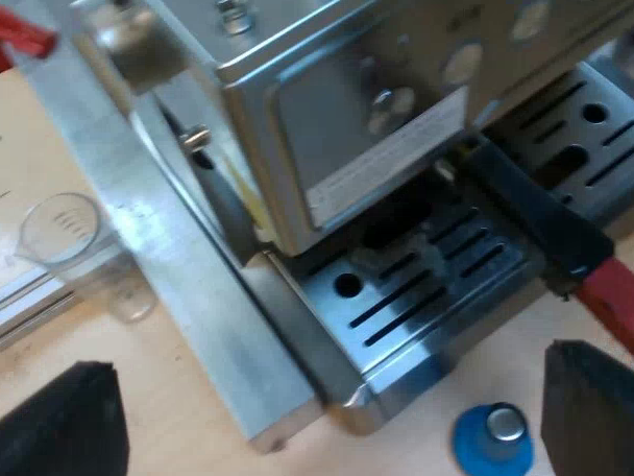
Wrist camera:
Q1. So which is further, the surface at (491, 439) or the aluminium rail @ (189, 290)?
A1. the aluminium rail @ (189, 290)

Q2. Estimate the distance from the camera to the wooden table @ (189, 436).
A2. 44 centimeters

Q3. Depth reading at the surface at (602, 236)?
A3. 26 centimeters

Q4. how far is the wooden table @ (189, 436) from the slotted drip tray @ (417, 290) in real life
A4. 19 centimeters

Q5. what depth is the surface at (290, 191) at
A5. 21 centimeters

